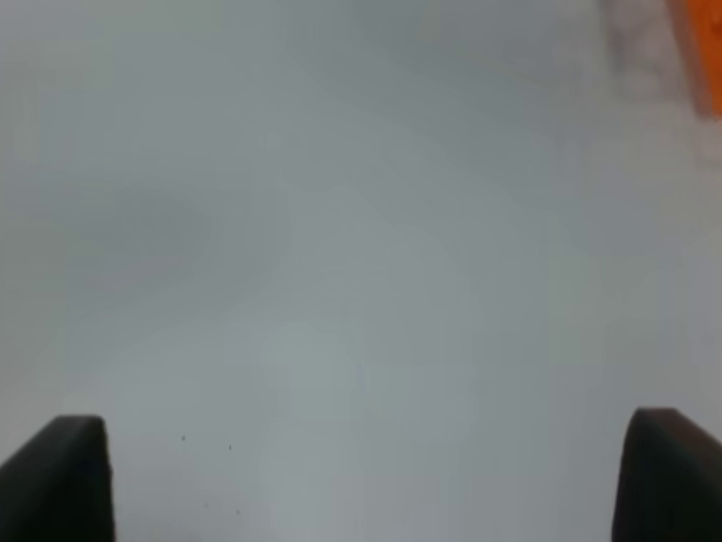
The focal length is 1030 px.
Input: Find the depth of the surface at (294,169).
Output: About 41.4cm from the camera.
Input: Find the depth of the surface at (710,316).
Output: About 40.1cm from the camera.
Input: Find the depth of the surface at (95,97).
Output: About 42.0cm from the camera.
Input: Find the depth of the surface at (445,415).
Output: About 37.2cm from the camera.
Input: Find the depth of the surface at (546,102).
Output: About 44.0cm from the camera.
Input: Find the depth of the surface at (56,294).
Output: About 38.0cm from the camera.
